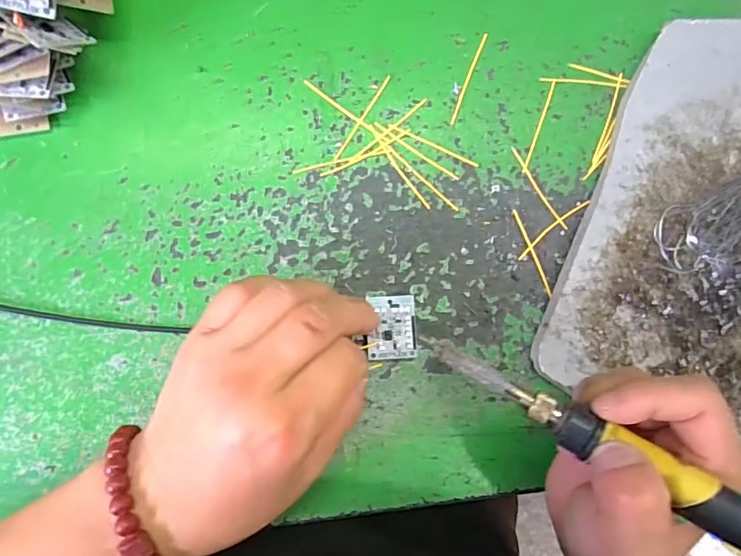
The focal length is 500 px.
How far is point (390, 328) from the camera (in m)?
0.255
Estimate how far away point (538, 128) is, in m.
0.271
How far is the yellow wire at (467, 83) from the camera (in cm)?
26.7
